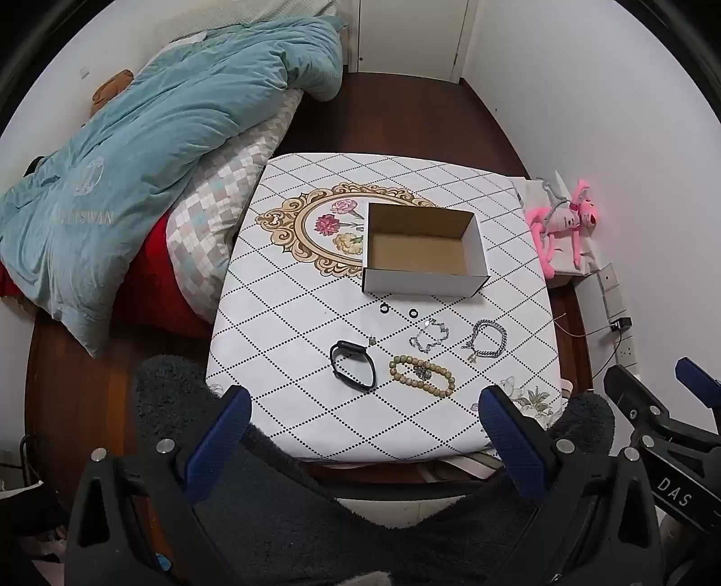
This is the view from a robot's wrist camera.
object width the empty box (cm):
19.0
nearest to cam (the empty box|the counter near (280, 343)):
counter
